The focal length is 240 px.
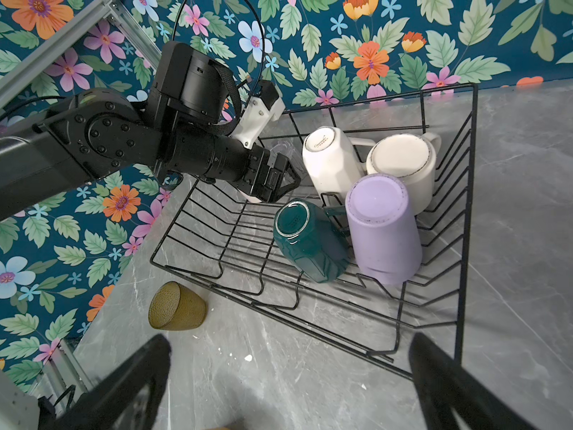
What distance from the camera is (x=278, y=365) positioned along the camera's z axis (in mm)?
361

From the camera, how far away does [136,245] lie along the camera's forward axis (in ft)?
2.435

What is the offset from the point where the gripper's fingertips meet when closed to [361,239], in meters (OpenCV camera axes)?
(0.082, -0.024, 0.164)

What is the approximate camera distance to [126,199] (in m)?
0.703

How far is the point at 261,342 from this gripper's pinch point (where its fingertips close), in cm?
32.8

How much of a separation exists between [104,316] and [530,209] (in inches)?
33.91

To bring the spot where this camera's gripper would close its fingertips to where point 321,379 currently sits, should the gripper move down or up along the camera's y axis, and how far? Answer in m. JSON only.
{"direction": "down", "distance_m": 0.157}

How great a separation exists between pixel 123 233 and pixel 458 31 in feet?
2.908

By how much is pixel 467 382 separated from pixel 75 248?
821 mm

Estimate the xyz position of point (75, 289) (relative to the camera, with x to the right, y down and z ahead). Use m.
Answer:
(-0.565, 0.186, 0.636)

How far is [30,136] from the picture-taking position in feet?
0.614

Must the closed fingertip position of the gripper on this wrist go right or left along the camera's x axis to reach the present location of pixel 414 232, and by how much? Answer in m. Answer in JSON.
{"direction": "right", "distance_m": 0.140}

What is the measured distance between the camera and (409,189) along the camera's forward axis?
29.8cm

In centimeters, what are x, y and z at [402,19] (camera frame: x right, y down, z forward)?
(19.1, -30.2, 39.6)

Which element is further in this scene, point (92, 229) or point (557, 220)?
point (92, 229)

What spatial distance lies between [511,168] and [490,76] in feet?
0.567

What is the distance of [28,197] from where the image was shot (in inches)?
7.91

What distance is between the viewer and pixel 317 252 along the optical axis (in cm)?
30.0

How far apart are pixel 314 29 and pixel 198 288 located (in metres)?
0.538

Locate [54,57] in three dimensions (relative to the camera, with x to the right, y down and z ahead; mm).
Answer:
(-516, -324, 516)

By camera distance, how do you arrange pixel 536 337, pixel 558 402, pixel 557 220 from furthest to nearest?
1. pixel 557 220
2. pixel 536 337
3. pixel 558 402

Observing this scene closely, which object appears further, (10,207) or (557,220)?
(557,220)

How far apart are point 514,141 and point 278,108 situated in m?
0.354

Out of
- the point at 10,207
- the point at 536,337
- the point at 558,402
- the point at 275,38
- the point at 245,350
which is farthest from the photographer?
the point at 275,38

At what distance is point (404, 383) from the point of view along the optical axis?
0.290 m

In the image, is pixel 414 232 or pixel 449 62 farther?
pixel 449 62

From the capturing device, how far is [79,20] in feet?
1.750
